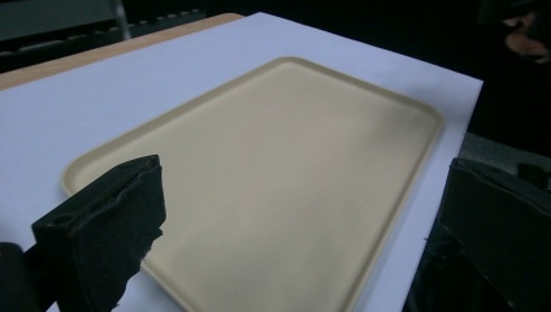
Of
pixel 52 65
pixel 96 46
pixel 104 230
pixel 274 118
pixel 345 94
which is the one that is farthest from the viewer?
pixel 96 46

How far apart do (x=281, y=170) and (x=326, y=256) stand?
0.098 m

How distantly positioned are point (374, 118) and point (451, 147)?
0.317ft

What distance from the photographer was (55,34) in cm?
178.4

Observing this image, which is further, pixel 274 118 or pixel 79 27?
pixel 79 27

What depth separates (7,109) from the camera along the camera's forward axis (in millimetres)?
326

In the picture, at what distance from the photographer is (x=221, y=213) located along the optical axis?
24.1cm

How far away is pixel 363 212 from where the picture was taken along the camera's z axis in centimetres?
25.5

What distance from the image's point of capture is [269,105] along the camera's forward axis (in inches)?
14.64

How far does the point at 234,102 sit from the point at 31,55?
80.14 inches

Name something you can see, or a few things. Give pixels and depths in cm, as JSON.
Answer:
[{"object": "tray", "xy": [273, 189], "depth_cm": 26.6}]

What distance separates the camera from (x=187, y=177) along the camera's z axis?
10.55 inches

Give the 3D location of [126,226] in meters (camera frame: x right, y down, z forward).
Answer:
(-0.037, 0.018, 0.070)

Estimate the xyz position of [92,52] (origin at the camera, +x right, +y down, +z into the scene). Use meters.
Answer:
(-0.323, -0.183, 0.495)

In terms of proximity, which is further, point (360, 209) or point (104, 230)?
point (360, 209)

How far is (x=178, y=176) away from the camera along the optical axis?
268mm

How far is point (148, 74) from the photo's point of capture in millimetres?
413

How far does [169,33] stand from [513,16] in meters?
0.565
